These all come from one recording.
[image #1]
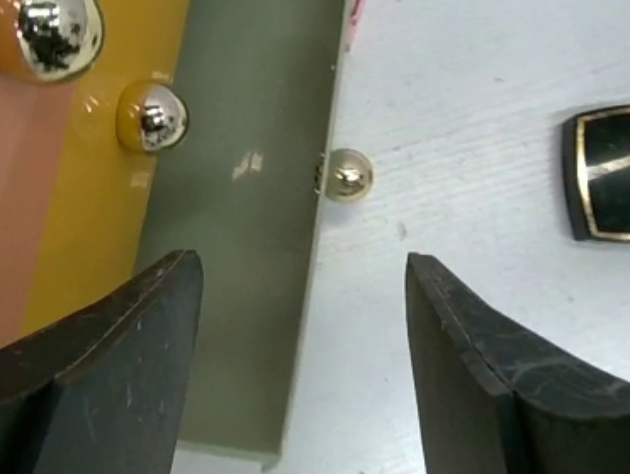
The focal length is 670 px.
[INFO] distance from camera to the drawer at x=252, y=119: 24.5 cm
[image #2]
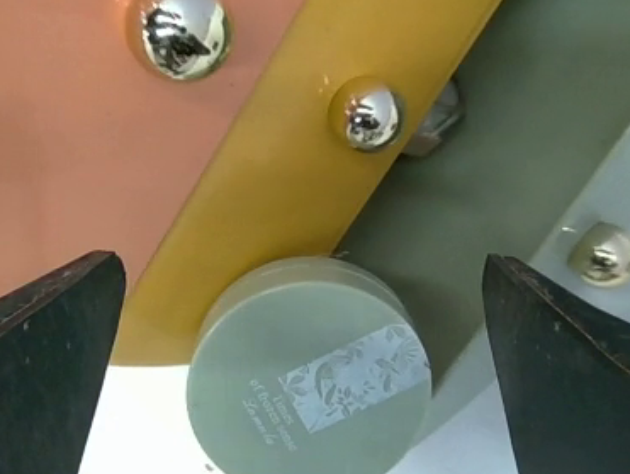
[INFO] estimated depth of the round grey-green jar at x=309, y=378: 20.4 cm
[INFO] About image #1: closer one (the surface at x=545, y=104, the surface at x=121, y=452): the surface at x=121, y=452
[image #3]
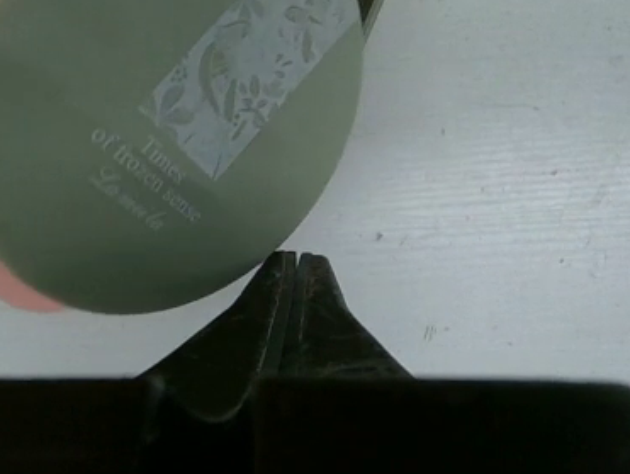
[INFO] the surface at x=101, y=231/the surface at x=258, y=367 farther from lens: the surface at x=101, y=231
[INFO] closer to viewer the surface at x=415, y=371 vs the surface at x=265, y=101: the surface at x=265, y=101
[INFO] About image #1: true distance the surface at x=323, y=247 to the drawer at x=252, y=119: 10.3 cm
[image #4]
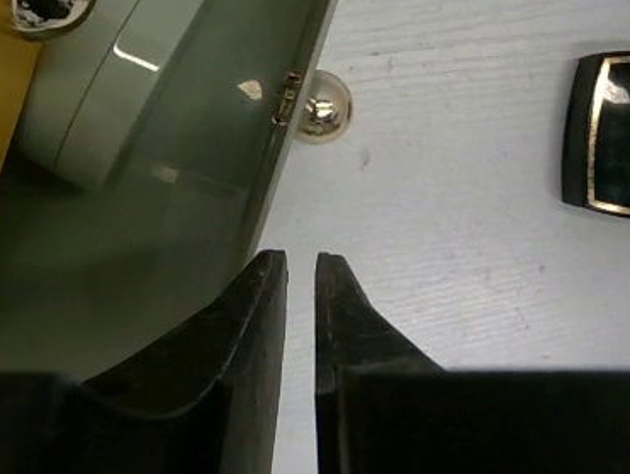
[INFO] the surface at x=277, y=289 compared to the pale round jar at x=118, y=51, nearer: the surface at x=277, y=289
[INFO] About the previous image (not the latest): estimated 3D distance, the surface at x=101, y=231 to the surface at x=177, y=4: 3.9 cm
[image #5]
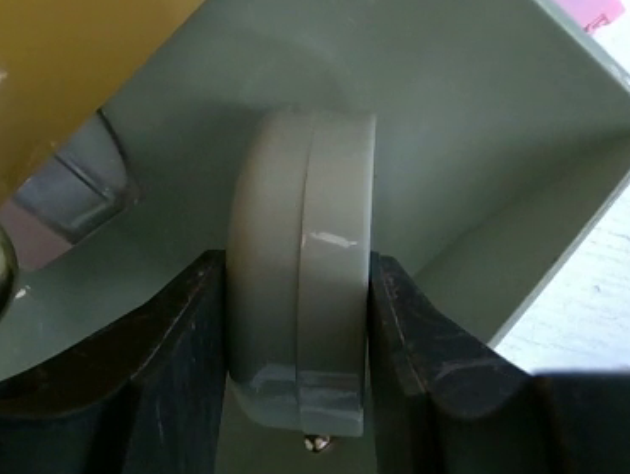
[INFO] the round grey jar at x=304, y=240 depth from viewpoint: 12.8 cm
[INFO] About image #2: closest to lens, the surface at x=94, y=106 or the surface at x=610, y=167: the surface at x=94, y=106
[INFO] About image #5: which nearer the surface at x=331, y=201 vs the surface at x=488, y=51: the surface at x=331, y=201
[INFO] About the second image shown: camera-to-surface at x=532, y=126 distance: 24.7 cm
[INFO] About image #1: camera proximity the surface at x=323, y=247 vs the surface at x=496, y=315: the surface at x=496, y=315
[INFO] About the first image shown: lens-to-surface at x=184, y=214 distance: 24.4 cm
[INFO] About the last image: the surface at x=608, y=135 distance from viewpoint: 15.8 cm
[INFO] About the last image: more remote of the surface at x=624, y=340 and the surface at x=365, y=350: the surface at x=624, y=340
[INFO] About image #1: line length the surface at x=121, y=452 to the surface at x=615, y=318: 28.9 cm
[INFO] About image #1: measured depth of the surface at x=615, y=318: 32.9 cm
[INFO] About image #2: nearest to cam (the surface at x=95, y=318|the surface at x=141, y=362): the surface at x=95, y=318
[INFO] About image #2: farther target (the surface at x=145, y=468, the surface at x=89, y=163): the surface at x=145, y=468
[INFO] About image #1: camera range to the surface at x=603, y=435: 4.4 cm
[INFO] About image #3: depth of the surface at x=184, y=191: 11.7 cm
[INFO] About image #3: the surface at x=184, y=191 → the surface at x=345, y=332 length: 4.0 cm
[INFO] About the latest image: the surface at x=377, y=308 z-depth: 11.3 cm
